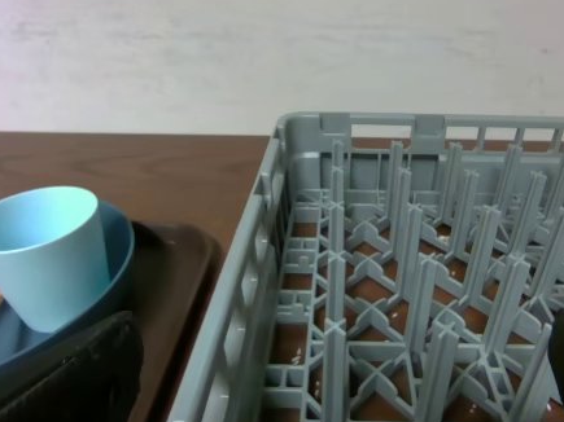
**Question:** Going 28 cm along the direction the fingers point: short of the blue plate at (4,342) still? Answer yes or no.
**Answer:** No.

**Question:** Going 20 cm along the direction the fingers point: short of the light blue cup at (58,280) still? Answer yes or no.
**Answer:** No.

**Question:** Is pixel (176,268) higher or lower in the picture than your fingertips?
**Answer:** Higher.

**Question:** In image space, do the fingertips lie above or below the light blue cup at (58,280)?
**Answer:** Below.

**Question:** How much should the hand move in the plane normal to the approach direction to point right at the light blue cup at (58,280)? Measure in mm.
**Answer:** 179 left; 91 down

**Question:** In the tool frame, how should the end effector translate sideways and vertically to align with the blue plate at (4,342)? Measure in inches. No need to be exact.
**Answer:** 9 left; 6 down

